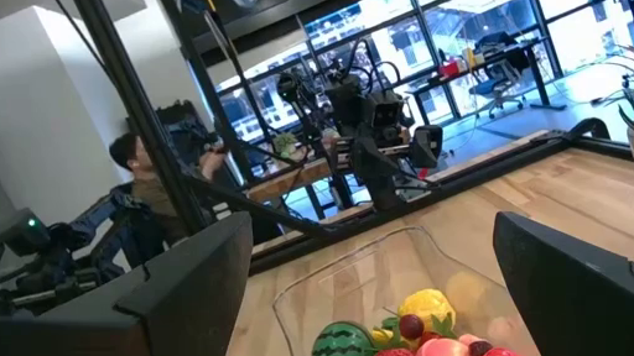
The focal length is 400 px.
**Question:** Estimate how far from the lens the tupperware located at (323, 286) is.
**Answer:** 0.627 meters

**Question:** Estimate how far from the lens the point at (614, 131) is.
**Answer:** 0.684 meters

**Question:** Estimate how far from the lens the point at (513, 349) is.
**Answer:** 0.348 meters

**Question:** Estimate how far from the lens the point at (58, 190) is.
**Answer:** 3.796 meters

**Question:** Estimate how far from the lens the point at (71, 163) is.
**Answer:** 3.757 meters

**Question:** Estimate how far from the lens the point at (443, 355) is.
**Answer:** 0.317 meters

